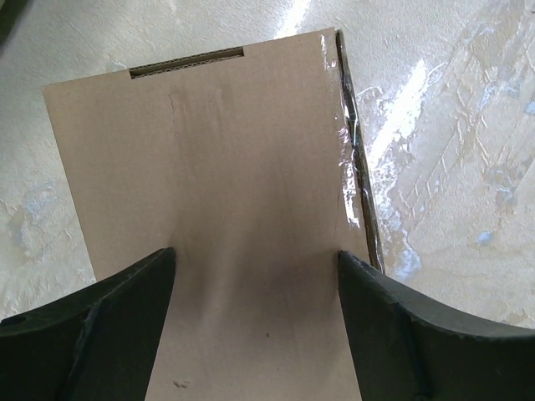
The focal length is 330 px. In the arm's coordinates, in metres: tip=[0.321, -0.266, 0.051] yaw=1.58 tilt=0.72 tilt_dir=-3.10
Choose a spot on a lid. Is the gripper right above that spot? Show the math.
Lid: at (255, 267)
Spot straight below the gripper: (256, 251)
Offset right in the picture ≈ 0.000 m
Offset up in the picture ≈ -0.008 m
Picture right, in the arm's axes = (cos(yaw), sin(yaw)) = (cos(1.58), sin(1.58)) = (-0.009, 1.000)
Picture up, in the arm's axes = (-sin(yaw), cos(yaw)) = (-1.000, -0.009)
Move = offset right × picture right + offset up × picture up = 0.000 × (-0.009, 1.000) + (-0.008) × (-1.000, -0.009) = (0.008, 0.000) m
Target = tip + move = (0.321, -0.266) + (0.008, 0.000) = (0.329, -0.266) m
Distance to move = √(0.008² + 0.000²) = 0.008 m
Lined up (within 0.02 m)? 0.008 < 0.02, so yes
